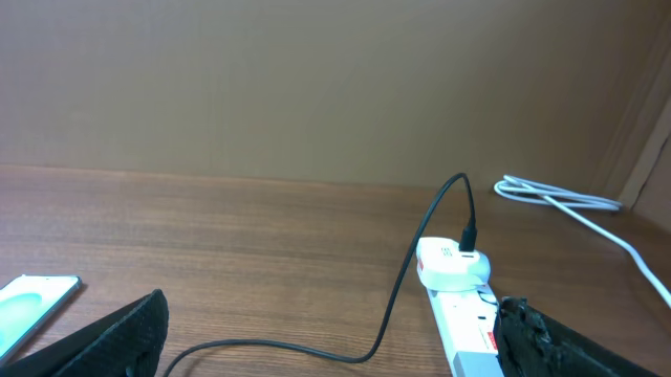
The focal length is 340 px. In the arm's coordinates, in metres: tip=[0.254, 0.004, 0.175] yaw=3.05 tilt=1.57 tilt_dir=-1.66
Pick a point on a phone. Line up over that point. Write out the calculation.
Phone: pixel (34, 294)
Going straight down, the gripper lands: below the picture
Offset right in the picture ≈ -0.285 m
Offset up in the picture ≈ 0.185 m
Picture right, in the arm's axes = (cos(yaw), sin(yaw)) = (cos(3.05), sin(3.05)) = (-0.996, 0.091)
Picture up, in the arm's axes = (-sin(yaw), cos(yaw)) = (-0.091, -0.996)
Move = offset right × picture right + offset up × picture up = -0.285 × (-0.996, 0.091) + 0.185 × (-0.091, -0.996) = (0.267, -0.210) m
Target = tip + move = (0.254, 0.004) + (0.267, -0.210) = (0.521, -0.206) m
Distance to move = √(0.267² + (-0.210)²) = 0.340 m
Lined up before moving (within 0.02 m)? 0.340 ≥ 0.02, so no
